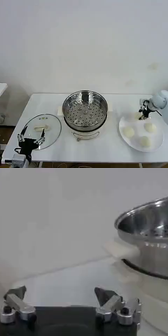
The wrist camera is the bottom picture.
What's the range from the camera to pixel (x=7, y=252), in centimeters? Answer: 71.5 cm
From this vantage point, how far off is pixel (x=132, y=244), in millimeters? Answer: 347 mm
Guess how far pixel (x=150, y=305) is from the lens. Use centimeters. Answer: 38.6 cm
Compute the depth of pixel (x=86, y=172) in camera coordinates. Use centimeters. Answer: 62.5 cm
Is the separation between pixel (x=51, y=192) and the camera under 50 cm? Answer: no
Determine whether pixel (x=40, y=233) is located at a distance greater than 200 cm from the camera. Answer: no
